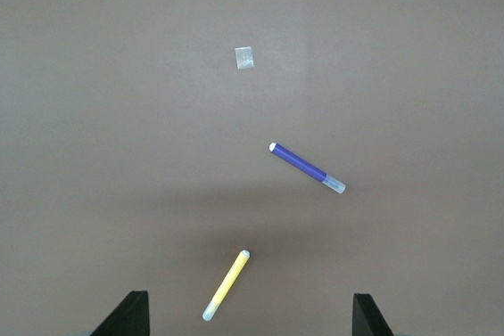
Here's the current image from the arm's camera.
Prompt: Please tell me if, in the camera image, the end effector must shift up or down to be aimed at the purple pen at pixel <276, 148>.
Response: up

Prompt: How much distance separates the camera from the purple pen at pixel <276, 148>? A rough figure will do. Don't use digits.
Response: fifty-two centimetres

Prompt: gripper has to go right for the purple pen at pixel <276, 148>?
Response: yes

